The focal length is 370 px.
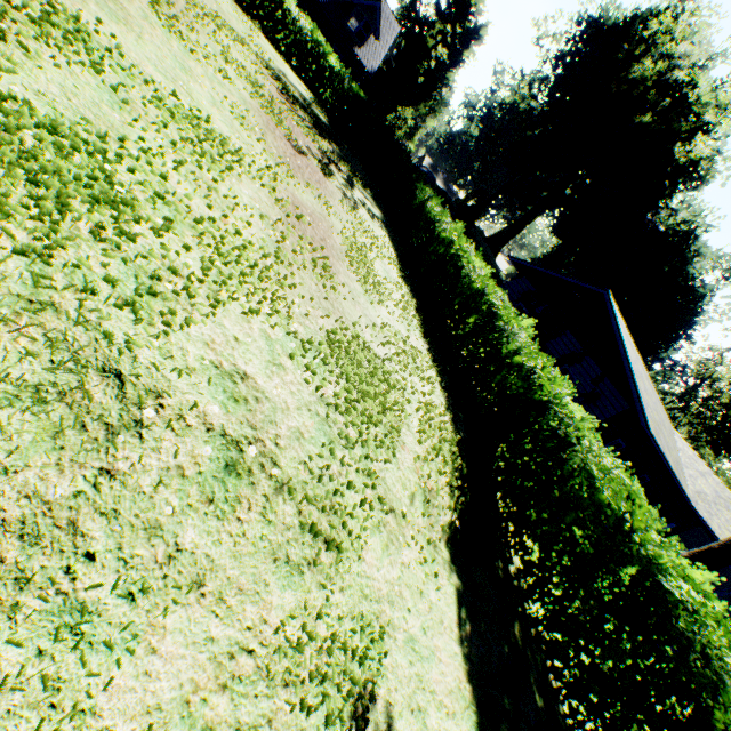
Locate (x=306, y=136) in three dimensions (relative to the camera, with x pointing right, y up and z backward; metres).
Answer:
(-2.21, 8.62, -13.76)

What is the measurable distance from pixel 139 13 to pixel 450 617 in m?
13.3

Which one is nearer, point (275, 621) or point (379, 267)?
point (275, 621)

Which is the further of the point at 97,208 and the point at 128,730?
the point at 97,208

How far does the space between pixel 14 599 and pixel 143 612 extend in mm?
826

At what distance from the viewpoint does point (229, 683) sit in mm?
3016

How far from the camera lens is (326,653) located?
3824 millimetres

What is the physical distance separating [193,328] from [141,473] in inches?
58.9

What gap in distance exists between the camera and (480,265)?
48.0 ft

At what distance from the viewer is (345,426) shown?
186 inches

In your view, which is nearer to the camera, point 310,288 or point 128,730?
point 128,730

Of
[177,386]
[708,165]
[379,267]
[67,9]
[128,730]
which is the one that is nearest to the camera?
[128,730]

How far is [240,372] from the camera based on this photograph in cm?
401

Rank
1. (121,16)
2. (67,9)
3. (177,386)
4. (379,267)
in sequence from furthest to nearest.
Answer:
(379,267) > (121,16) > (67,9) > (177,386)

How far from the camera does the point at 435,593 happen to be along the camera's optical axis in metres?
5.64

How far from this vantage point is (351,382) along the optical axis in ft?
18.5

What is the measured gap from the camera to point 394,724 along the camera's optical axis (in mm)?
3979

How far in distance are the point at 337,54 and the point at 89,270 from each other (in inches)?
1437

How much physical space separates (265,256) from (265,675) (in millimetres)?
5129

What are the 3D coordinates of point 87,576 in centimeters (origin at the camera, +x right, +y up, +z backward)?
(-204, -155, -268)

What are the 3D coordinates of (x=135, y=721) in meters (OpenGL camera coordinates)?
(-1.57, -2.42, -2.49)

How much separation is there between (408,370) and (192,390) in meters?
5.24

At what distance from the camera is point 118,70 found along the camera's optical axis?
5719 mm
